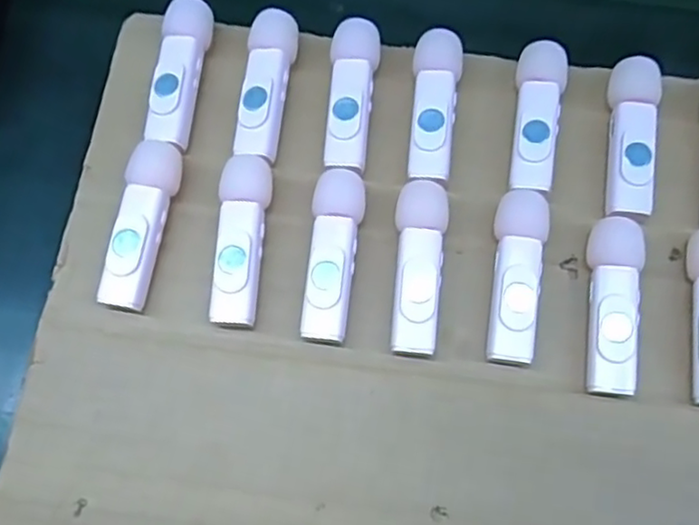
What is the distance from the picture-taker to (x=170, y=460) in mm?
229

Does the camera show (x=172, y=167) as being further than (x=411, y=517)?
Yes

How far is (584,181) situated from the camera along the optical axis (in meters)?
0.26

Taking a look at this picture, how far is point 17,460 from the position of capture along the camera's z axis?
0.750 feet

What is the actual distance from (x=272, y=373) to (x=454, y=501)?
0.08 m

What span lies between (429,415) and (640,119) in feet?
0.46

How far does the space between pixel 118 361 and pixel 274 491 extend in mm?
74

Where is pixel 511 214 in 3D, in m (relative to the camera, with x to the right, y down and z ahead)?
(0.060, -0.018, 0.244)

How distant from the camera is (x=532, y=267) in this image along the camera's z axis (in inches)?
9.33

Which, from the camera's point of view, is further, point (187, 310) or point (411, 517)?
point (187, 310)

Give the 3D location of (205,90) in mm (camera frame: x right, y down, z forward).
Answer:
(-59, -71, 272)

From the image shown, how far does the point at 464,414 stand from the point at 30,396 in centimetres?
15.5

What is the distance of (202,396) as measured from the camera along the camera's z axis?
0.776 ft

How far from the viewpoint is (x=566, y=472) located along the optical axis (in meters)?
0.23

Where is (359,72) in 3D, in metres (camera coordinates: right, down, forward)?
(0.004, -0.074, 0.259)

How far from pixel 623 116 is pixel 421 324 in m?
0.12

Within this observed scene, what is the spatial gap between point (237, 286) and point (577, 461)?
0.442ft

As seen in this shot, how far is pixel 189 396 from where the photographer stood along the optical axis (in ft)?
0.78

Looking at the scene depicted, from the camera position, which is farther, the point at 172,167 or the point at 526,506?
the point at 172,167

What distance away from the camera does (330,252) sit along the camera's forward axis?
237 millimetres

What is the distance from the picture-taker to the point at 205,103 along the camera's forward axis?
0.27 m
